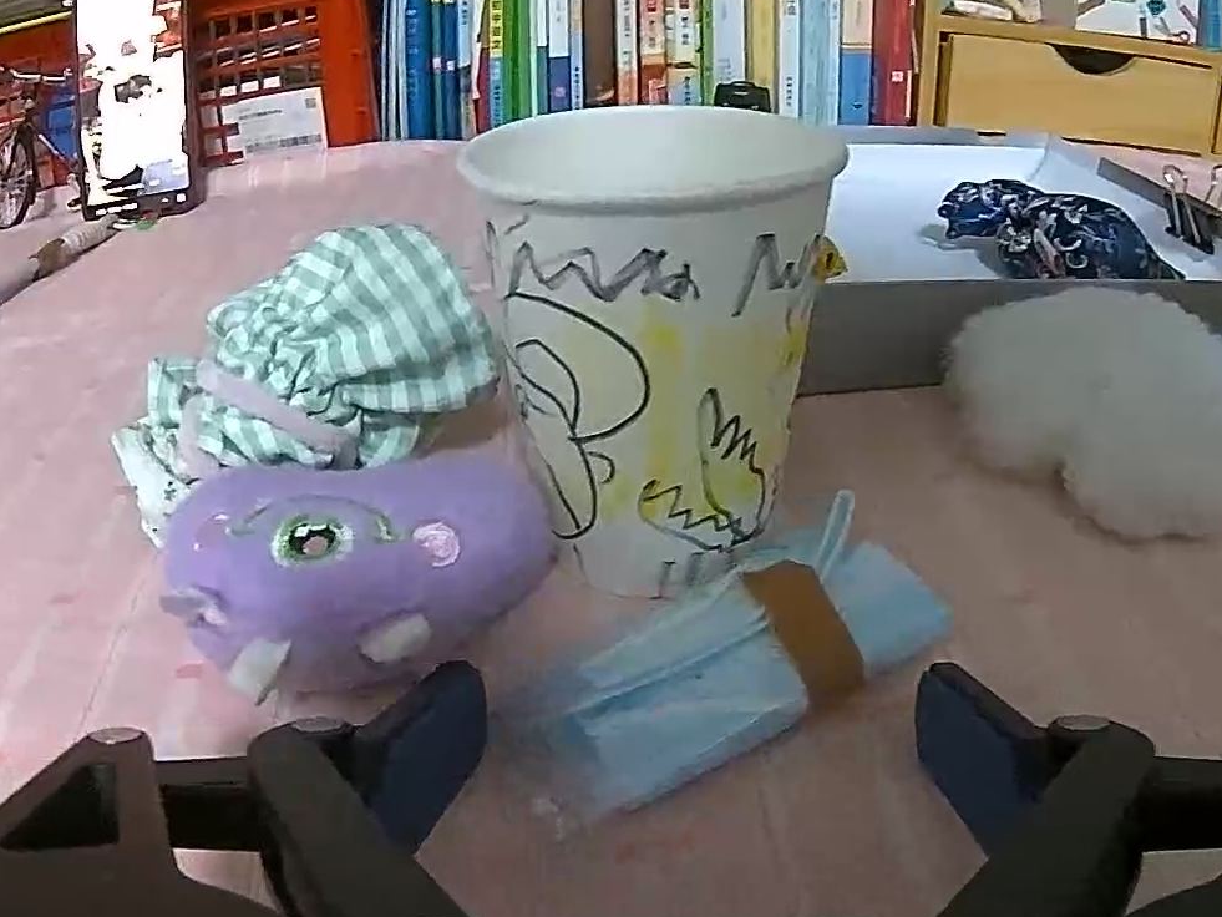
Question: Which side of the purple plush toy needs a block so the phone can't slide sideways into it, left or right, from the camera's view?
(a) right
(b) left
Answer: (b)

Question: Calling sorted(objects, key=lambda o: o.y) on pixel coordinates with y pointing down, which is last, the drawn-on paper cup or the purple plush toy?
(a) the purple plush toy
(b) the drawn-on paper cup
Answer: (a)

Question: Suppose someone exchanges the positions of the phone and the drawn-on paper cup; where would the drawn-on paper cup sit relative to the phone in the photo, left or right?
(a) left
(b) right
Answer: (a)

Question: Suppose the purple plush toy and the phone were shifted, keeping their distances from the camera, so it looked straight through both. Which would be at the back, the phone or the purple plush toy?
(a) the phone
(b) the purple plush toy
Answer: (a)

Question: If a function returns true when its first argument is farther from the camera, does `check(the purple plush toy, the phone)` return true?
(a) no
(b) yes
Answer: (a)

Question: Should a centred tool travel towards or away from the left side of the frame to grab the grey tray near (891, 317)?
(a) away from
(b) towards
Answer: (a)

